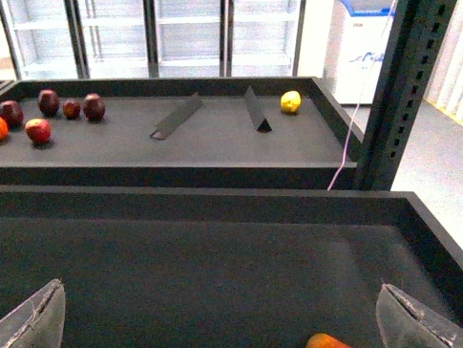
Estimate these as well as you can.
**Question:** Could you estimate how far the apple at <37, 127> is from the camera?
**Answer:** 114.4 cm.

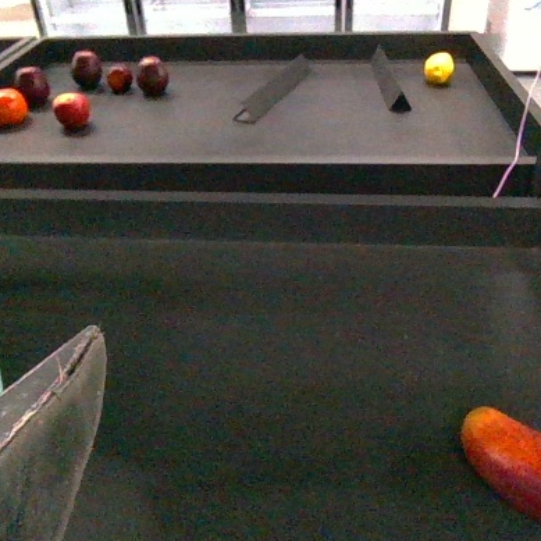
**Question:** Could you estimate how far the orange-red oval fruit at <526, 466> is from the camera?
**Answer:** 46.7 cm.

